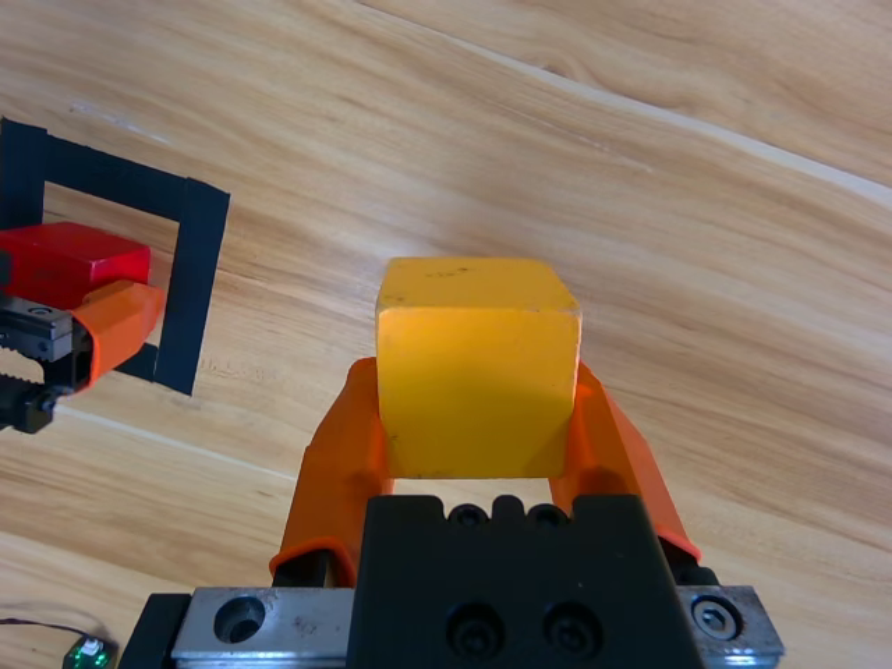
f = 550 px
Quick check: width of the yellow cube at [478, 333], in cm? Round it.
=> For the yellow cube at [478, 333], the width is 4 cm.
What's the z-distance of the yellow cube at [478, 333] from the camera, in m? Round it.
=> Measured from the camera, the yellow cube at [478, 333] is 0.11 m away.
